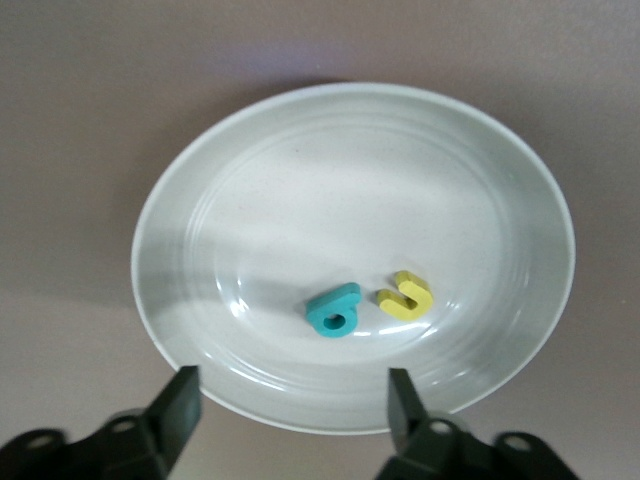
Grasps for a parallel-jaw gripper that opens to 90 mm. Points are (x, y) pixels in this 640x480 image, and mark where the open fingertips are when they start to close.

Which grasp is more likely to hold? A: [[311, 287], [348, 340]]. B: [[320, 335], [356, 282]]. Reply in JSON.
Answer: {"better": "A", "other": "slips"}

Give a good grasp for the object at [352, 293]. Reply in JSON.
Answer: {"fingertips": [[317, 281], [360, 338]]}

